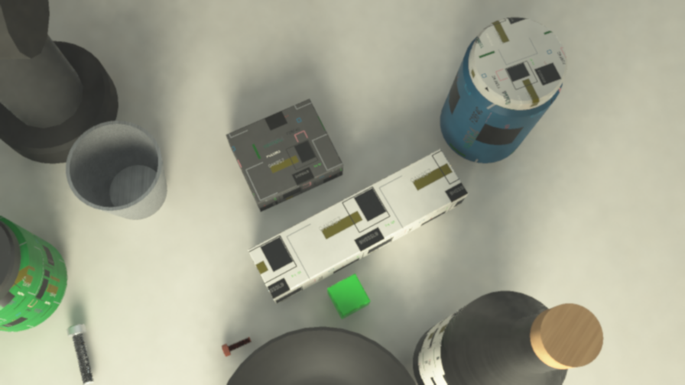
> Check whether the bottle at pixel (508, 343) lies at a greater depth than the cup at pixel (118, 170).
no
> the depth at the box at pixel (285, 154)?
0.640 m
> So how far away from us is point (353, 109) in this picture?
0.687 m
> Distance of the bolt at pixel (235, 346) from the lens?
0.614 m
> Estimate how far from the lens point (468, 296) is.
0.639 m
